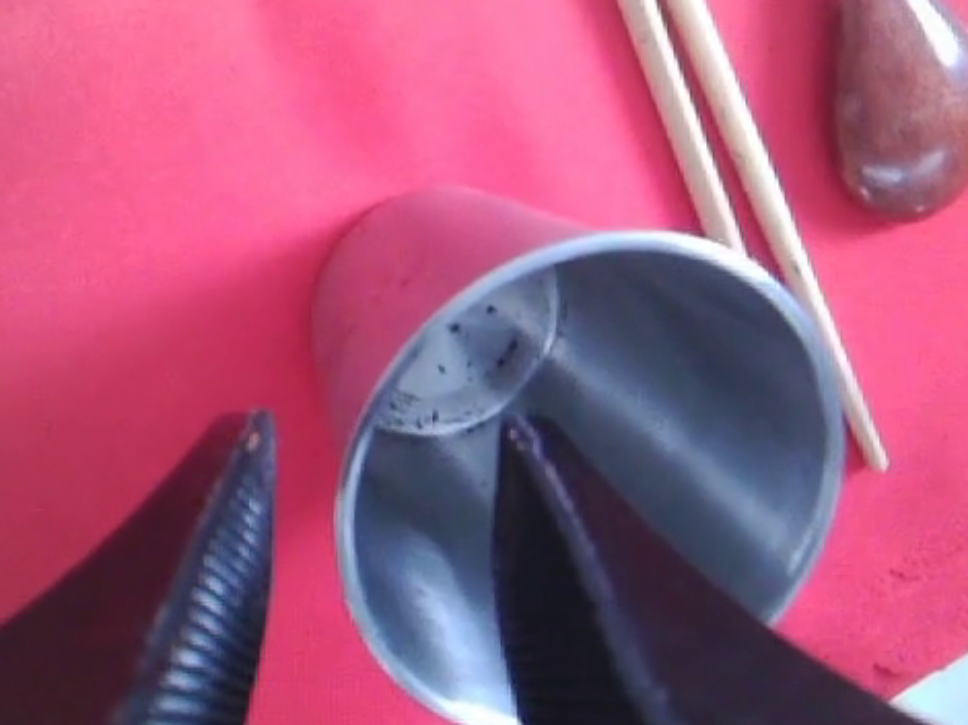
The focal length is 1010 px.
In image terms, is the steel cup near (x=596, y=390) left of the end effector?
No.
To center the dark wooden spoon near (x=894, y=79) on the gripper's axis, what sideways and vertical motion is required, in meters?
right 0.111, then up 0.021
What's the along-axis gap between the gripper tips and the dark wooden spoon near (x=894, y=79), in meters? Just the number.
0.122
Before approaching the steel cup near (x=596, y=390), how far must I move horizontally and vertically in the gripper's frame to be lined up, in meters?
right 0.042, then down 0.036
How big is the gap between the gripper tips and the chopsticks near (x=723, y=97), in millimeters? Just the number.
138
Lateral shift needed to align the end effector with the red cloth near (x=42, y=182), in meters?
left 0.067
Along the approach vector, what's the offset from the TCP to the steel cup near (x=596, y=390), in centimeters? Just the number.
8.4
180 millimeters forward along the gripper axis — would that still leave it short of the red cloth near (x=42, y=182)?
No.
